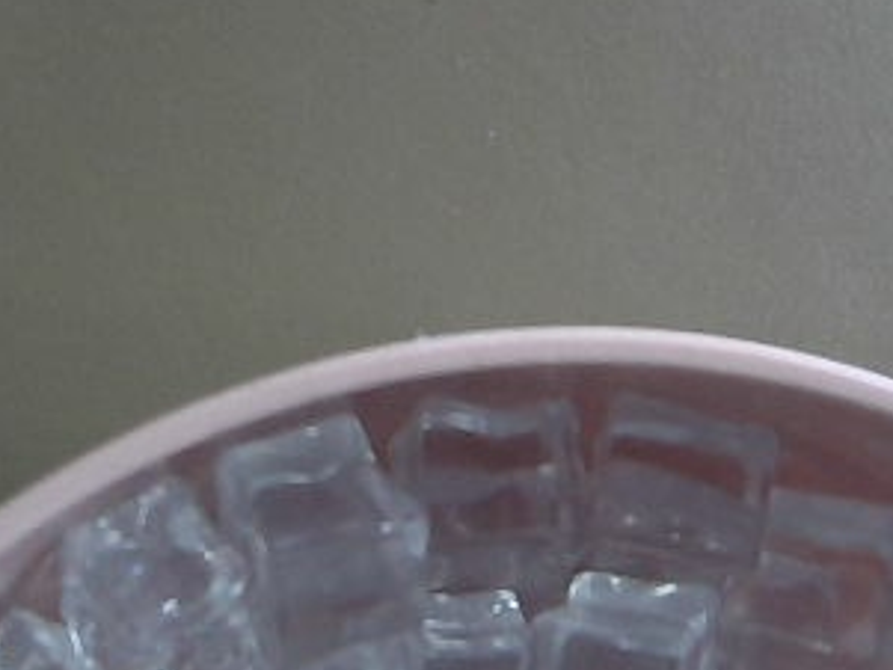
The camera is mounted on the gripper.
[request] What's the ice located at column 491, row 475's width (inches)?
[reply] About 0.8 in across.
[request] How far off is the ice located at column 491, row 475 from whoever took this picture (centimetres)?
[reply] It's about 18.7 cm away.
